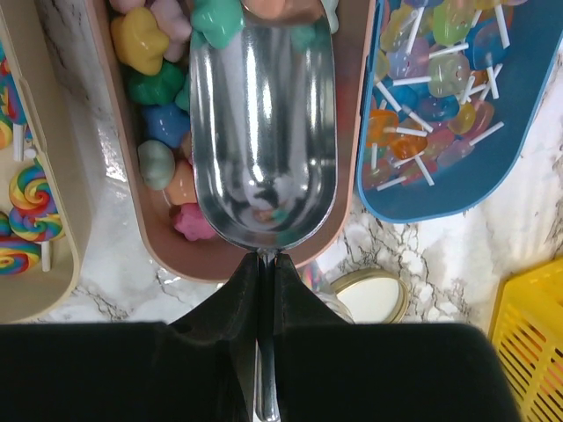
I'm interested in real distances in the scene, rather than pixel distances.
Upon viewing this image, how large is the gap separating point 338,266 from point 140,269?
138 mm

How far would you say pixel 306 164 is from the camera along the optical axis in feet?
0.475

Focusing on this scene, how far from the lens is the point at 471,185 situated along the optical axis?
0.207m

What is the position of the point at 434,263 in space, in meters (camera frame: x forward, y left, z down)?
(0.291, -0.127, 0.043)

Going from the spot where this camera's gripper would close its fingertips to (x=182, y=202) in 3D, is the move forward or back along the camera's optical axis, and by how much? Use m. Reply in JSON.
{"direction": "forward", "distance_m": 0.031}

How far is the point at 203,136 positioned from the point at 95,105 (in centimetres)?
6.2

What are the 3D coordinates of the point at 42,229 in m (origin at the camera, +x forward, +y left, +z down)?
(0.168, 0.119, 0.008)

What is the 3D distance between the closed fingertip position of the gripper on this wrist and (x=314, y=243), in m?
0.048

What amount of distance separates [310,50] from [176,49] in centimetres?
5.5

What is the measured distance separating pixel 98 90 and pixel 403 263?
24.0 cm

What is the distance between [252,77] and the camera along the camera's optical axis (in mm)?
141

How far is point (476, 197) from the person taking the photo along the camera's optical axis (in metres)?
0.202

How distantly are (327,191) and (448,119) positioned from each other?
10.1cm

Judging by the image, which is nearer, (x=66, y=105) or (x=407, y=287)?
(x=66, y=105)

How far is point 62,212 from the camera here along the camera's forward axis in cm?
13.6

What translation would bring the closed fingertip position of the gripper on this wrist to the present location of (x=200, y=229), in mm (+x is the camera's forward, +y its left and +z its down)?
(38, 39, -10)

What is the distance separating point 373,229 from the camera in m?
0.250

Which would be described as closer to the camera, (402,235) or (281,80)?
(281,80)

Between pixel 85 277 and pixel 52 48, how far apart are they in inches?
4.92

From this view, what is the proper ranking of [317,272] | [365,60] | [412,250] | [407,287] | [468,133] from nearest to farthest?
[365,60]
[468,133]
[317,272]
[412,250]
[407,287]

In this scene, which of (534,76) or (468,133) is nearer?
(534,76)

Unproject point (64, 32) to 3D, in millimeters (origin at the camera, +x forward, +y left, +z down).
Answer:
(143, 92, -75)

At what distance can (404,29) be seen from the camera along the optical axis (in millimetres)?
159

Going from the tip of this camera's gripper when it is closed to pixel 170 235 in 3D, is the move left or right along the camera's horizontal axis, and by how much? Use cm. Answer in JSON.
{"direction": "left", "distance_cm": 5.5}

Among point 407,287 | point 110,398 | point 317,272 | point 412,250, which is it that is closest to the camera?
point 110,398

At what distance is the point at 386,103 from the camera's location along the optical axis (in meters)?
0.184

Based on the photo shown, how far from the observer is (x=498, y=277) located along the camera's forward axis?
331mm
